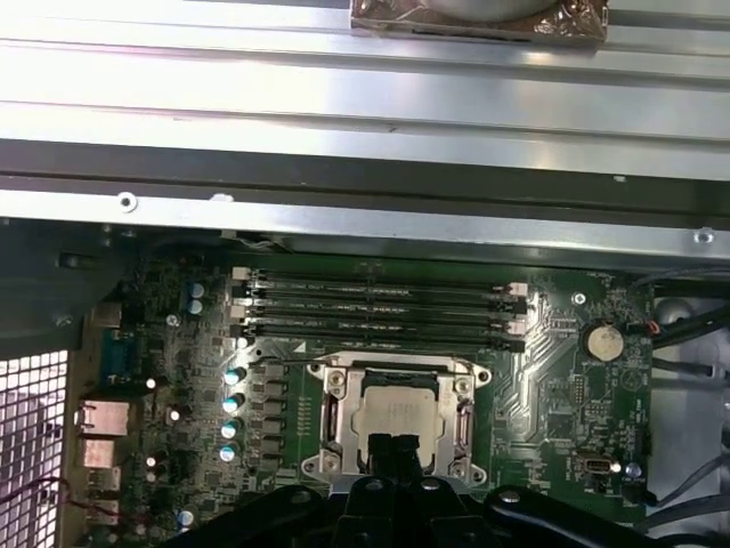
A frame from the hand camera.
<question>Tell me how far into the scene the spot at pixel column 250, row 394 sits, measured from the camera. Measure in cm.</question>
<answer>Roughly 25.3 cm.</answer>
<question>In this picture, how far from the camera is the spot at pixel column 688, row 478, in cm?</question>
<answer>Roughly 26.3 cm.</answer>
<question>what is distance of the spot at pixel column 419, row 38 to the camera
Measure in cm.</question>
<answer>Roughly 28.5 cm.</answer>
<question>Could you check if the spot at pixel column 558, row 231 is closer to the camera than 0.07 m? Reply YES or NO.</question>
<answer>NO.</answer>
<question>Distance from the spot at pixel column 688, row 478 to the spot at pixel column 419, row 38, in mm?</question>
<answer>Roughly 313 mm.</answer>
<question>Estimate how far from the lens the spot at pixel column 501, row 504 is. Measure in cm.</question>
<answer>Roughly 10.5 cm.</answer>
